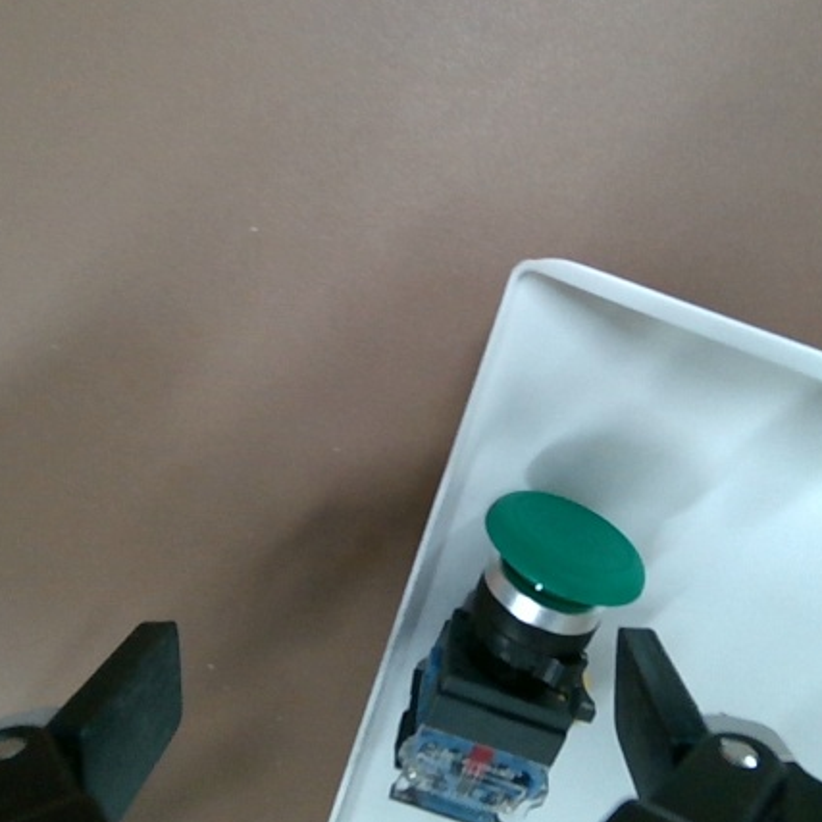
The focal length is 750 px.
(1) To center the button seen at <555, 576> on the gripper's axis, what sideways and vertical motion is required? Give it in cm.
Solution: Right 3.3cm, up 1.7cm
